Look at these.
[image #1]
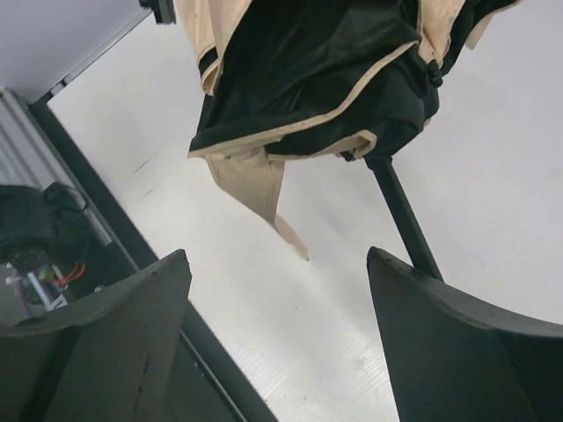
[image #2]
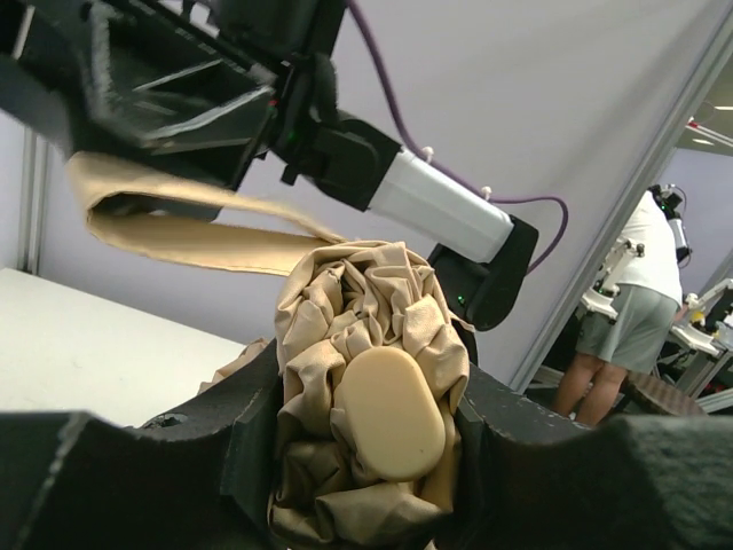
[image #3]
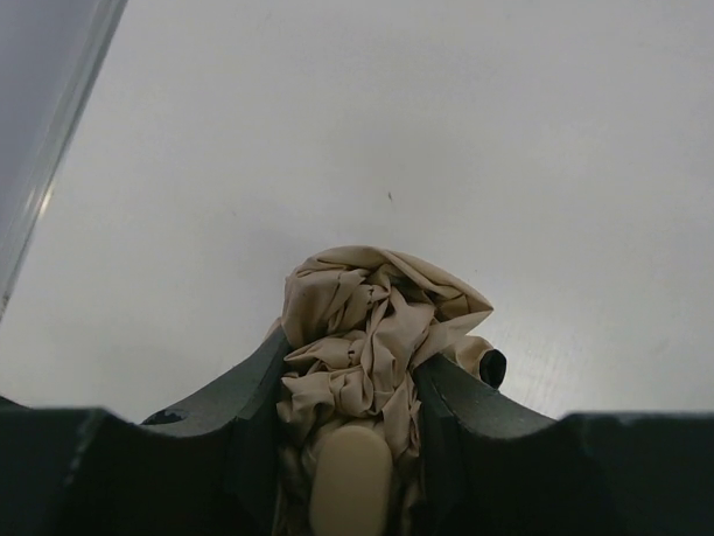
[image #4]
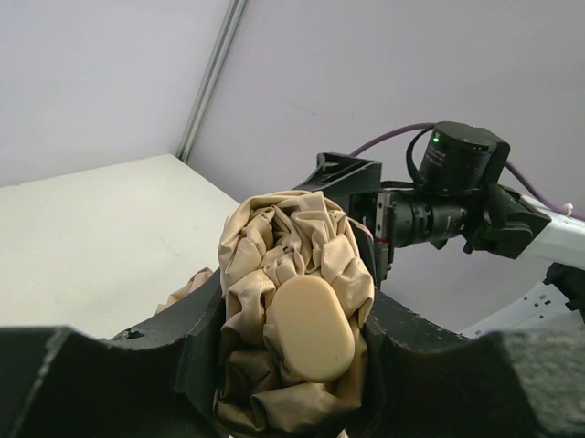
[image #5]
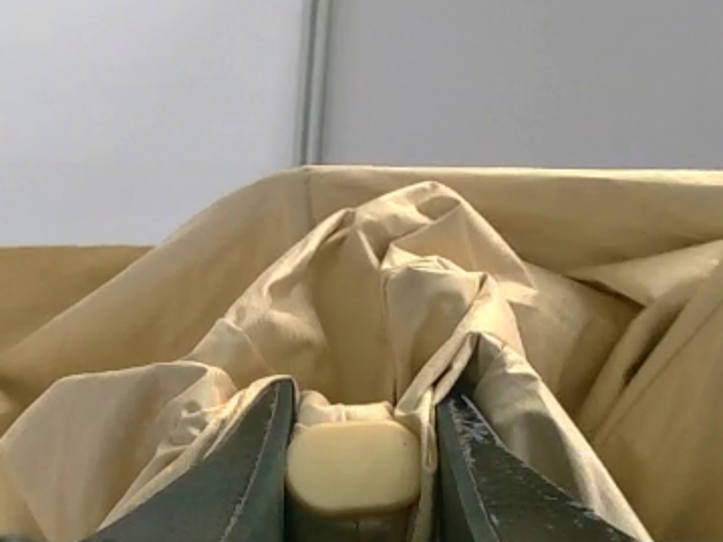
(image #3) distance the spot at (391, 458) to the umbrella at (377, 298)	3.7 cm
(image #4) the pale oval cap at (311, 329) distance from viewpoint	8.3 cm
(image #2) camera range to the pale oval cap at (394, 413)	7.9 cm
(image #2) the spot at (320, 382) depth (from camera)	8.3 cm
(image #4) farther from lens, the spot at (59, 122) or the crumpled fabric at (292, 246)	the spot at (59, 122)
